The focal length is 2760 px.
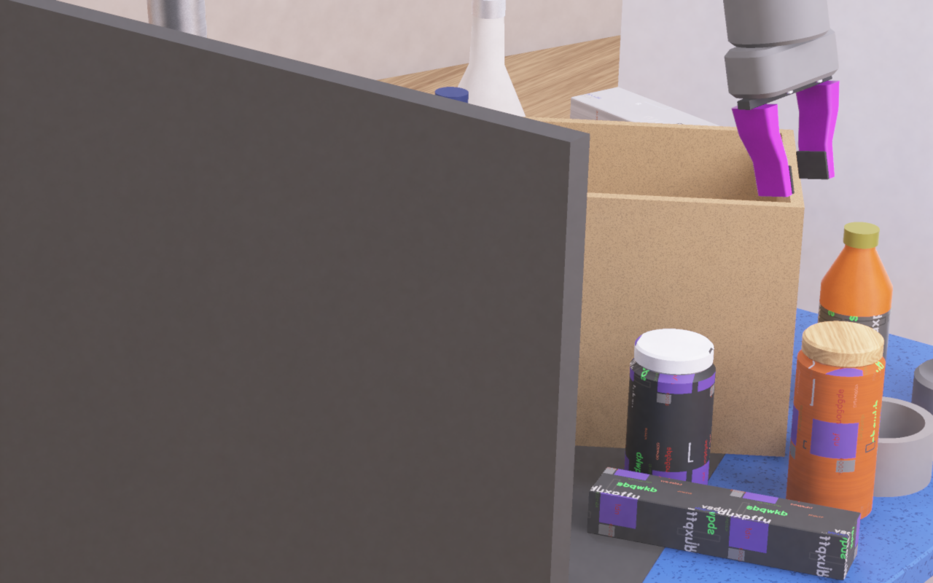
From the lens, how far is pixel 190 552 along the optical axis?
182.2 centimetres

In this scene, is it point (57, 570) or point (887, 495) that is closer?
point (57, 570)

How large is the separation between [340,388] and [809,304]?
3.651ft

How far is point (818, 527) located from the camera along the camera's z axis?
208.8 cm

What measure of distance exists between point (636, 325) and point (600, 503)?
185 mm

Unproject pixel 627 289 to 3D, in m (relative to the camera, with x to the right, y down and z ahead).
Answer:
(0.131, -0.001, 2.245)

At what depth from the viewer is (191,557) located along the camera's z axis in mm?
1823

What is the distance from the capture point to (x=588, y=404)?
2285 millimetres

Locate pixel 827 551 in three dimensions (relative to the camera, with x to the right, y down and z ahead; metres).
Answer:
(0.273, 0.196, 2.083)

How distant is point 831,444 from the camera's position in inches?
84.46

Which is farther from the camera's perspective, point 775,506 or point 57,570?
point 775,506

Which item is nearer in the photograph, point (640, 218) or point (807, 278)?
point (640, 218)

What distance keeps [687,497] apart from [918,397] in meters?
0.336

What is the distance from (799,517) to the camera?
2.103 meters

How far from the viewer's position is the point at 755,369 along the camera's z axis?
2264 millimetres

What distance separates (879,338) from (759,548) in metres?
0.192

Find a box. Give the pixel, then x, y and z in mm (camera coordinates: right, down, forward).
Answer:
[724,523], at (196, 177, 2105)

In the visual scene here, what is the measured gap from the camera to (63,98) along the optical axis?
177.1 centimetres
